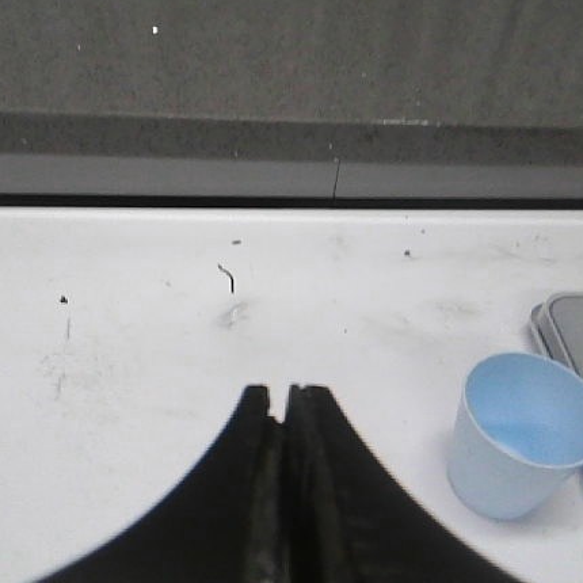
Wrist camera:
Depth of the small pale blue plastic cup at (529, 420) from the viewer?
Answer:
Approximately 41.9 cm
I need the width of the small pale blue plastic cup at (529, 420).
Answer:
Approximately 10.0 cm
